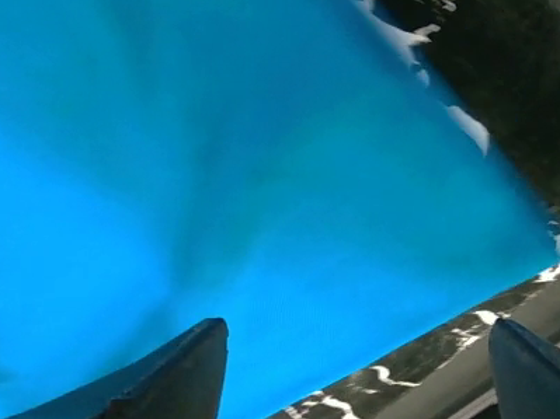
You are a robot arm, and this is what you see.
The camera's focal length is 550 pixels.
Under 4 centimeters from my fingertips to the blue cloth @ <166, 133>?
No

